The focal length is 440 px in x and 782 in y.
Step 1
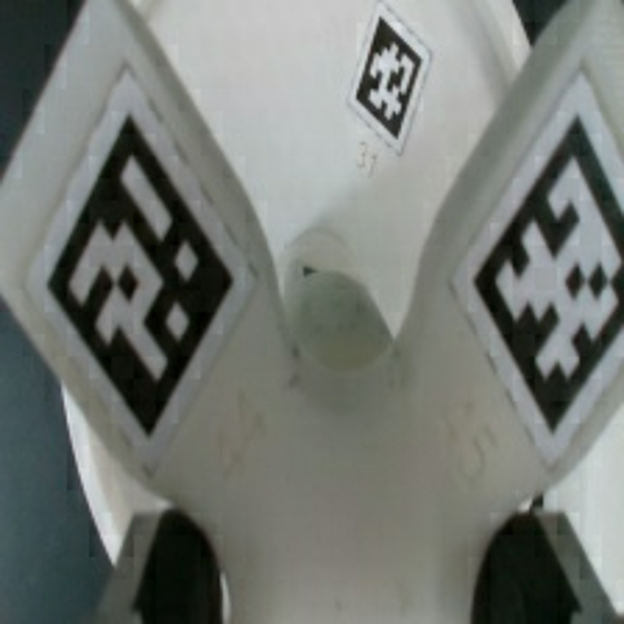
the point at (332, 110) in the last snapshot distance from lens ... 180mm
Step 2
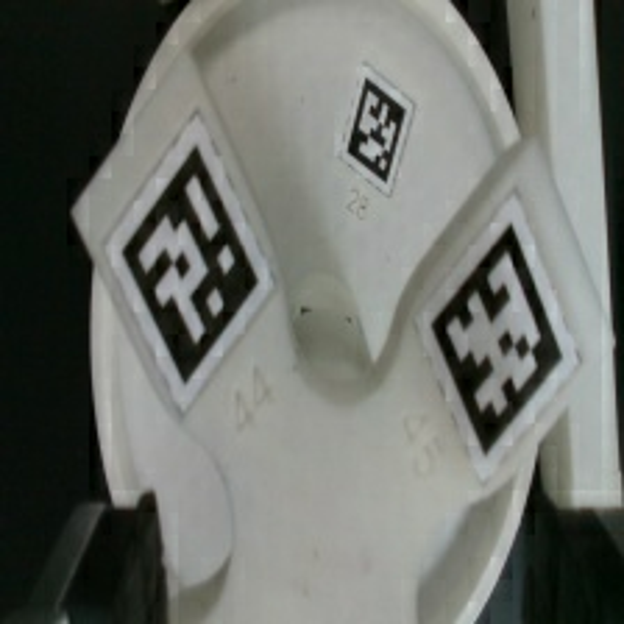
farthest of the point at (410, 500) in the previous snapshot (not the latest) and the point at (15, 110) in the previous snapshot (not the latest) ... The point at (15, 110) in the previous snapshot (not the latest)
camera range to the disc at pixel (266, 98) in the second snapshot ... 198mm
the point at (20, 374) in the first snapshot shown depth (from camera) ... 187mm
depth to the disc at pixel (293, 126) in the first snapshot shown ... 180mm
